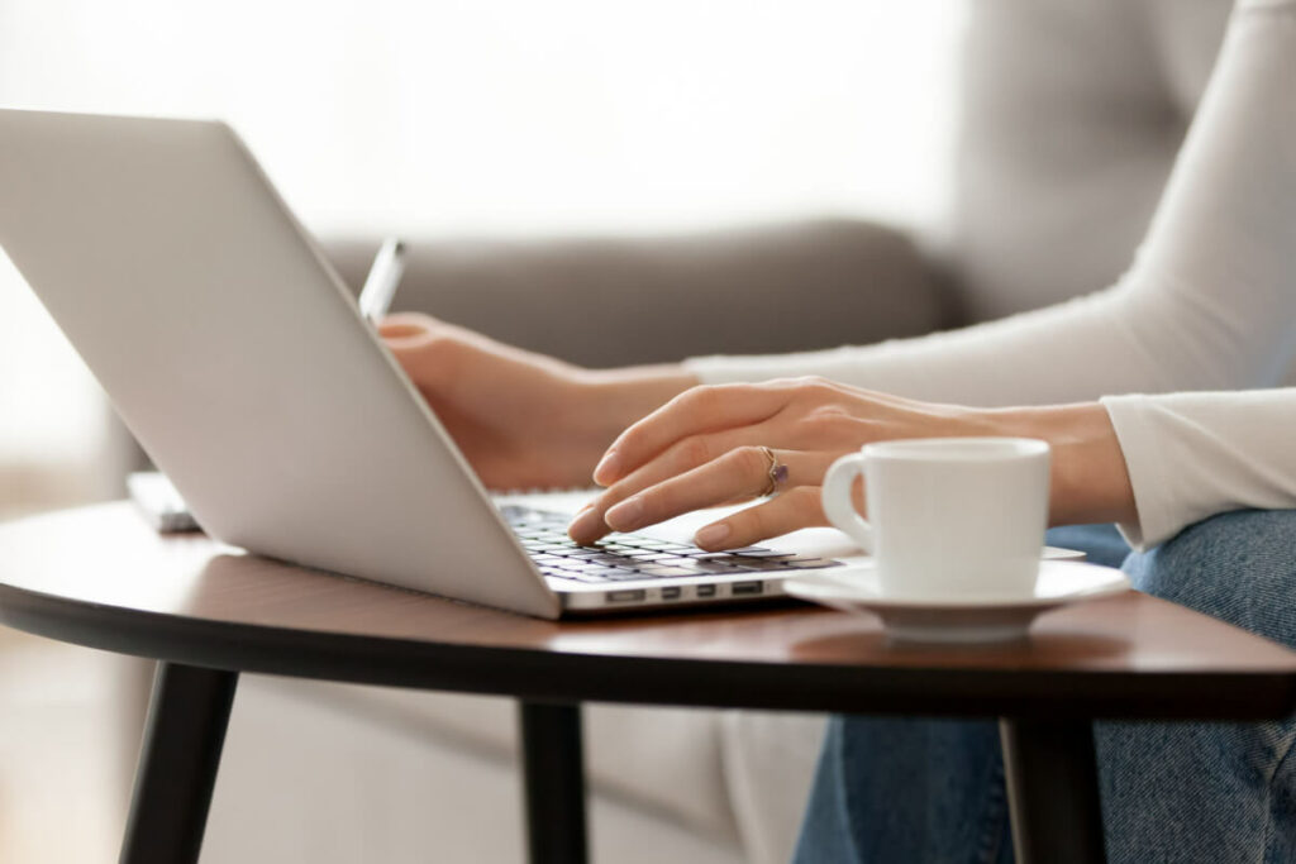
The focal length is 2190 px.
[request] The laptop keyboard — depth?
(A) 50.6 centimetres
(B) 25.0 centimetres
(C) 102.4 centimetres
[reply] (C) 102.4 centimetres
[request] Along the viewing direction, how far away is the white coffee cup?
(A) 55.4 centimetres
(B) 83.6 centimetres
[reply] (B) 83.6 centimetres
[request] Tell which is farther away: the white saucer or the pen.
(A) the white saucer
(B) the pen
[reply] (B) the pen
